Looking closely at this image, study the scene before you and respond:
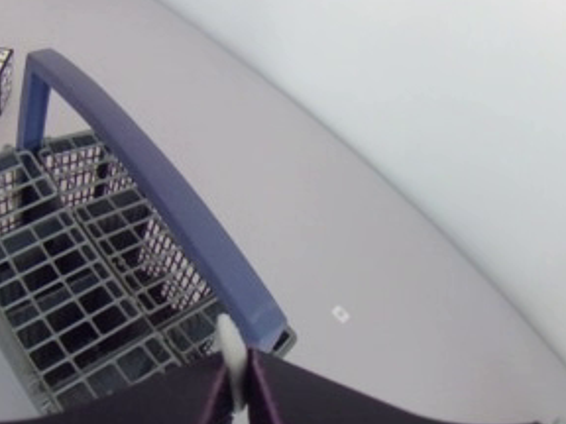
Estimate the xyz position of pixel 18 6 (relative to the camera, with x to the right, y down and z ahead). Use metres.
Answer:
(-0.443, -0.366, 0.614)

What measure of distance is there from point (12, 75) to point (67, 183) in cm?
34.3

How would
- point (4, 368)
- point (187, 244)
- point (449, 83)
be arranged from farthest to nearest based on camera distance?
1. point (449, 83)
2. point (4, 368)
3. point (187, 244)

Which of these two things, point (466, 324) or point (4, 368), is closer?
point (4, 368)

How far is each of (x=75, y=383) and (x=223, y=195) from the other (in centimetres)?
32.9

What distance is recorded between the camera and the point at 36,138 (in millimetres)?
268

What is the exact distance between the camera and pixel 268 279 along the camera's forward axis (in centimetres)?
45.3

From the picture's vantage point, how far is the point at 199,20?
0.78 m

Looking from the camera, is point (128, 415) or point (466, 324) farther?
point (466, 324)

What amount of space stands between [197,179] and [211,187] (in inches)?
0.72

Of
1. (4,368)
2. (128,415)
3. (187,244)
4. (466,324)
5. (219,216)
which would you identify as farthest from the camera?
(466,324)

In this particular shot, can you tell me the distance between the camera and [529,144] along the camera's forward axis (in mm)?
537

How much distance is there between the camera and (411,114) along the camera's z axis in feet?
2.05

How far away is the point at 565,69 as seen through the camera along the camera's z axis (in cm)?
46.9

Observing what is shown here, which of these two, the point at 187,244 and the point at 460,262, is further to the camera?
the point at 460,262

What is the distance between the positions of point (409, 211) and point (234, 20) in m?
0.44

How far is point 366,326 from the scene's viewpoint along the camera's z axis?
465mm

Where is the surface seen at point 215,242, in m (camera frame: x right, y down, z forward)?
(-0.027, 0.012, 0.174)

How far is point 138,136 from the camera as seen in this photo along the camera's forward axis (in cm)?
19.1

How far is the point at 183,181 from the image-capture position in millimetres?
184

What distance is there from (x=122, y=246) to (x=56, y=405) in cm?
11.5

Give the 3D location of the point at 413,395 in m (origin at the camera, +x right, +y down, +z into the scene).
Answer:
(0.141, 0.191, 0.430)

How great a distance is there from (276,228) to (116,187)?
0.783ft
